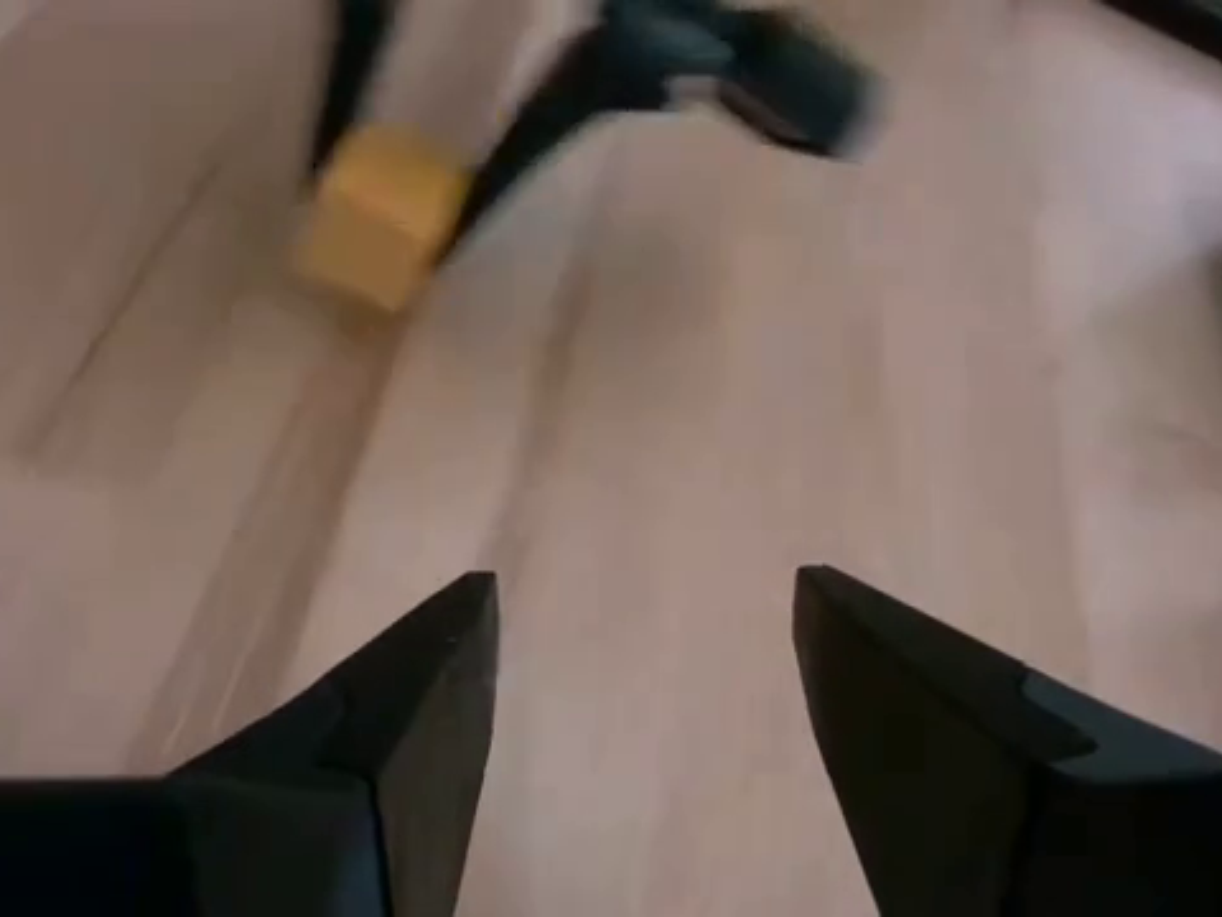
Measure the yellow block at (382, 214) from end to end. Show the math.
Actual size ~ 4.3 cm
Endpoints: (351, 294), (414, 136)
Size in the image = sqrt((414 - 351)**2 + (294 - 136)**2) = 170 px
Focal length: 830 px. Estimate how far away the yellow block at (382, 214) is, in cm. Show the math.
Depth = focal length * actual size / size in the image = 830 * 4.3 / 170 = 21.0 cm
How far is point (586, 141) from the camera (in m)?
0.297
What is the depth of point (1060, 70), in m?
0.437
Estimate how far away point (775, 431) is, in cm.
26.4
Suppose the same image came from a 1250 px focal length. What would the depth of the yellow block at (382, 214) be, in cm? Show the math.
Depth = focal length * actual size / size in the image = 1250 * 4.3 / 170 = 31.6 cm
